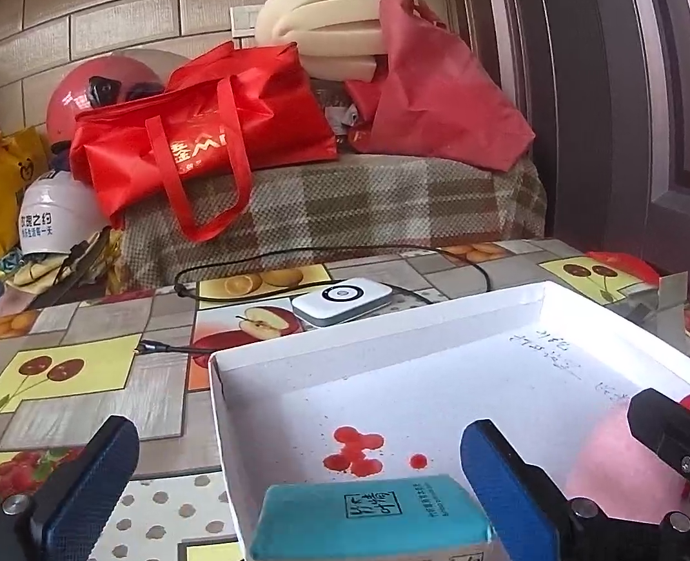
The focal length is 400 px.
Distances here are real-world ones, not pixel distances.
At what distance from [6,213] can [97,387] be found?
0.545 meters

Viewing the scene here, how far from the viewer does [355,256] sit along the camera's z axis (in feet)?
2.011

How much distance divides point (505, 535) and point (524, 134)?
0.639 meters

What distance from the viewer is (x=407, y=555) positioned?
97 mm

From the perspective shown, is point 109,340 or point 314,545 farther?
point 109,340

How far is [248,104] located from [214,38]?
0.413 metres

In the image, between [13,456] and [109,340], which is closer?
[13,456]

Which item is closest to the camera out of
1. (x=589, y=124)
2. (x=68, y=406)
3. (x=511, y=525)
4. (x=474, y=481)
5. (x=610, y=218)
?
(x=511, y=525)

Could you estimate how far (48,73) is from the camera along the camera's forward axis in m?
0.641

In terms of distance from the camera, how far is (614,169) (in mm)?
676

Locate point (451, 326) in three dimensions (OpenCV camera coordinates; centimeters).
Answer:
(8.1, 3.3, 29.2)

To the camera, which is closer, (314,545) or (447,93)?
(314,545)

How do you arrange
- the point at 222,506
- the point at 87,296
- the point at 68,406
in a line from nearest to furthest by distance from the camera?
the point at 222,506
the point at 68,406
the point at 87,296

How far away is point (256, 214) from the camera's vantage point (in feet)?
1.884

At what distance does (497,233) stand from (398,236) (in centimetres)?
17.0

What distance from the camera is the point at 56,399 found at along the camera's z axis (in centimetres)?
24.6

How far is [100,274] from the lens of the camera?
584mm

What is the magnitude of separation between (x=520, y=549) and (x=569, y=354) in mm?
262

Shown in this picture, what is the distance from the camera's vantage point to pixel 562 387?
249 millimetres

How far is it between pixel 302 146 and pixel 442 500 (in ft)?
1.818

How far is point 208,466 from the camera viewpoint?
0.198 meters

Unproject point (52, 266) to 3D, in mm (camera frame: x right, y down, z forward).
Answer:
(-497, -36, 547)

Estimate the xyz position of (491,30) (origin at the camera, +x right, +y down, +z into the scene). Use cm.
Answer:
(32.7, -53.8, 68.9)
